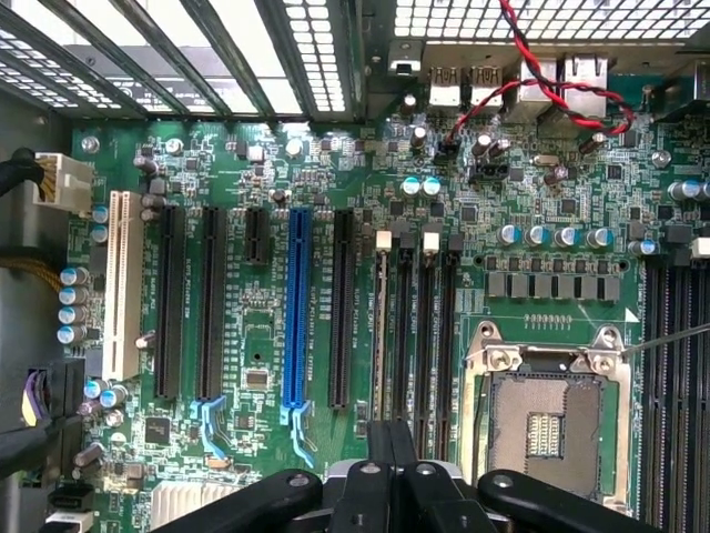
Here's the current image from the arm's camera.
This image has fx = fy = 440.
Depth estimate for the point at <610, 303>, please. Measure in centimeters.
Answer:
20.1 cm
I'd like the distance from the camera to the board seen at <382, 322>. Measure in centimeters.
Answer:
20.4 cm
Find out if the point at <480, 382> is farther than 33 cm from the camera
Answer:
nope
Which one is farther, camera-wise: the point at <124, 29> or the point at <388, 107>?
Answer:
the point at <388, 107>
How far does the point at <419, 106> lie from the point of view of this shot? Measure in centimeters.
Answer:
20.5 cm
the camera and the point at <429, 174> more than 30 cm apart?
Answer:
nope
Next, the distance between the point at <388, 107> and the point at <480, 382>. Measure in centimeters.
Answer:
13.7 cm
